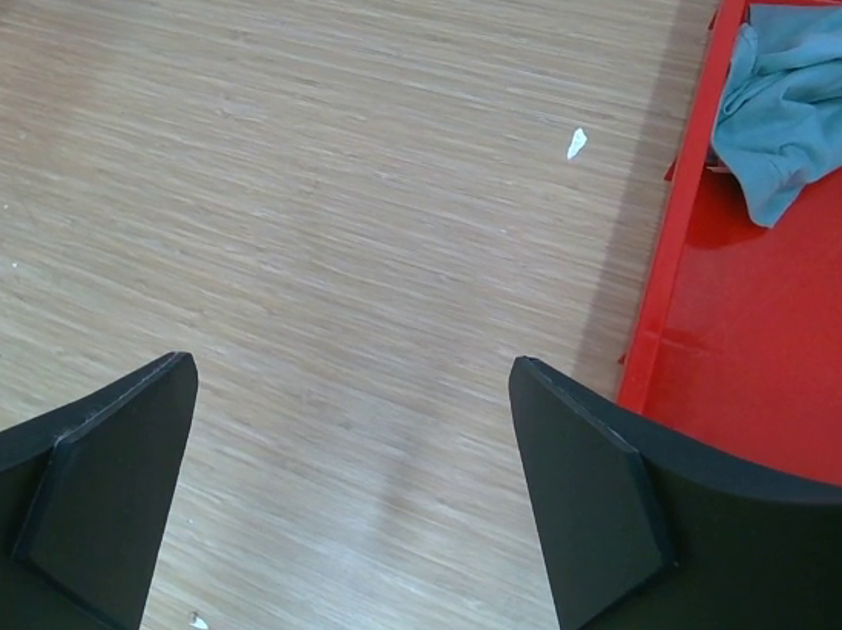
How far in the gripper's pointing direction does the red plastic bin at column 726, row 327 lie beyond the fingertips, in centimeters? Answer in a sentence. In the pointing direction, the distance still to close between the jaws and the red plastic bin at column 726, row 327 is 16.0 centimeters.
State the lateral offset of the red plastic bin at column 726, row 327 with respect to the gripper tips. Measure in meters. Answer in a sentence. I need to move sideways to line up with the red plastic bin at column 726, row 327, and the move is 0.248 meters right.
